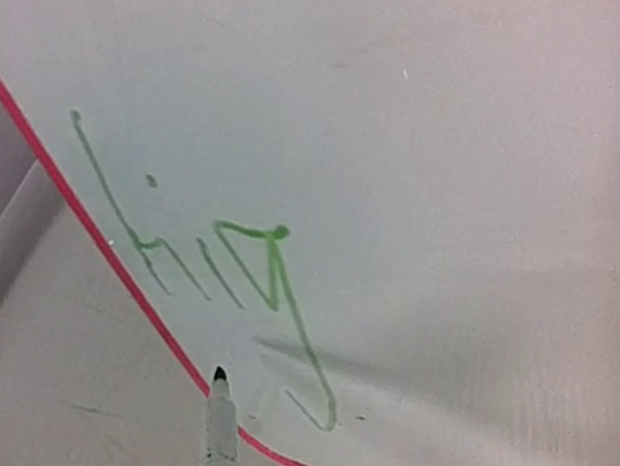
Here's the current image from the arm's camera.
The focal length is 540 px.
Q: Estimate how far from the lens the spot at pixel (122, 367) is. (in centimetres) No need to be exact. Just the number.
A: 31
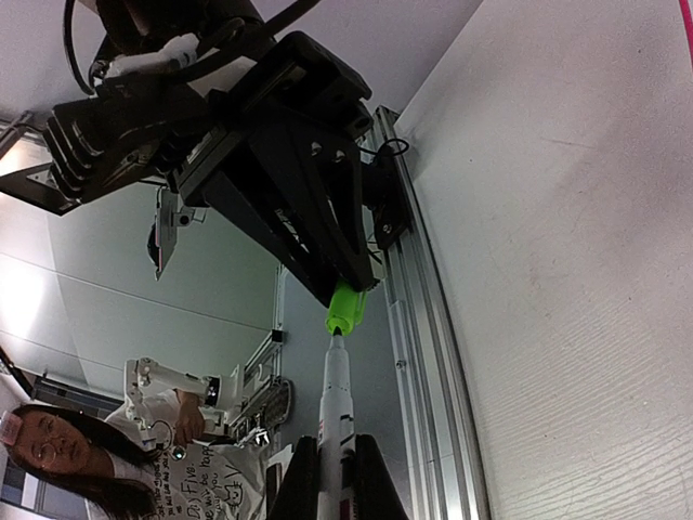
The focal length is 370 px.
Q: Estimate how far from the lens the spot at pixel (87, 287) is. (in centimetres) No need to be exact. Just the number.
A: 161
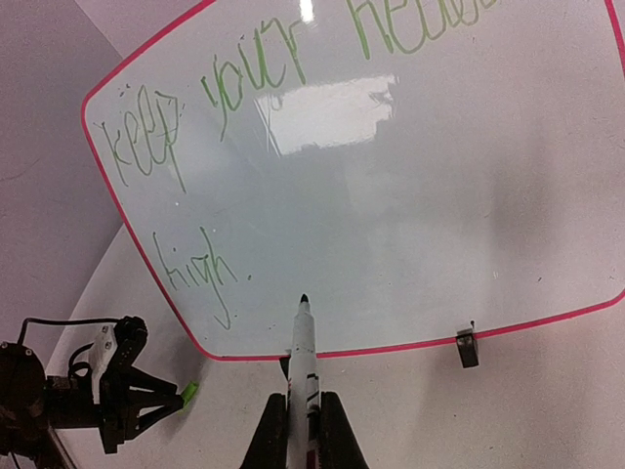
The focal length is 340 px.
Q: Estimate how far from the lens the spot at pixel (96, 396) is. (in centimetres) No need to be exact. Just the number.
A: 25
